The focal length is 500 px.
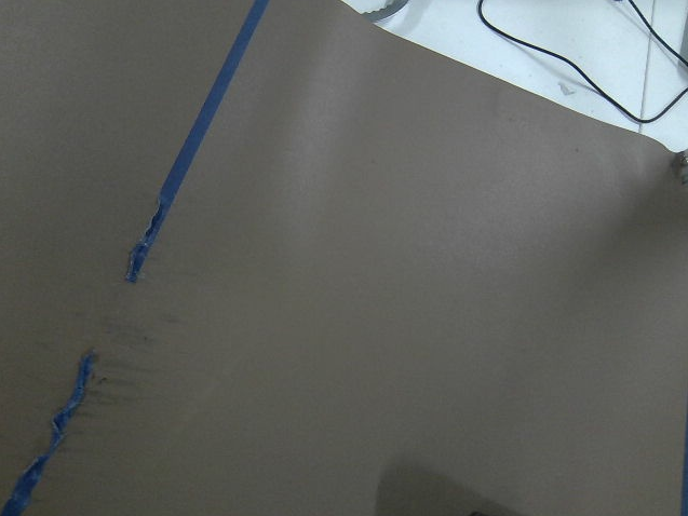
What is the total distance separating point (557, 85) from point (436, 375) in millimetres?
399

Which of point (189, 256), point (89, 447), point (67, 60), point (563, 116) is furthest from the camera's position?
point (563, 116)

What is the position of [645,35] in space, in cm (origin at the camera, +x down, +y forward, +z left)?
(-27.5, 61.7, -37.1)

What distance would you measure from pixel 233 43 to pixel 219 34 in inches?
0.50

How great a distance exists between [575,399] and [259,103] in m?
0.305

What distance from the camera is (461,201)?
0.374 metres

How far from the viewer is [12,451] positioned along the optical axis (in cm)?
27.1

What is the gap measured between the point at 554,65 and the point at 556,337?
0.361 meters

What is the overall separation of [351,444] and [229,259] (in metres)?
0.139

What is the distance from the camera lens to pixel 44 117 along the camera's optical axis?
329 millimetres

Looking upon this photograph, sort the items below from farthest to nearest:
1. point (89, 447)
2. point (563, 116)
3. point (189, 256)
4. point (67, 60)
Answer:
1. point (563, 116)
2. point (67, 60)
3. point (189, 256)
4. point (89, 447)

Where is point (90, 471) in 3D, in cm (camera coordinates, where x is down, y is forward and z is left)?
(11.8, 27.6, 14.0)

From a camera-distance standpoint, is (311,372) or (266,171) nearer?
(311,372)

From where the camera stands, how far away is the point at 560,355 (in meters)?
0.353

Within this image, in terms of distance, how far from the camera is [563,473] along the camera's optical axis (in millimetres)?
328

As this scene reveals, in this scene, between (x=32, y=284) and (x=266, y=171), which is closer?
(x=32, y=284)

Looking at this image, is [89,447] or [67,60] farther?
[67,60]

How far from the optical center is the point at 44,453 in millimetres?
274

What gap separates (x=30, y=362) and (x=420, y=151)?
11.43 inches

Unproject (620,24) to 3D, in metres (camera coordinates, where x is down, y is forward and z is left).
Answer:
(-0.287, 0.614, -0.339)

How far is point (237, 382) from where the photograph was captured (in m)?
0.305

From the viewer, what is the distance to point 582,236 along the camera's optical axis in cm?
38.6

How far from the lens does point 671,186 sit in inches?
16.42
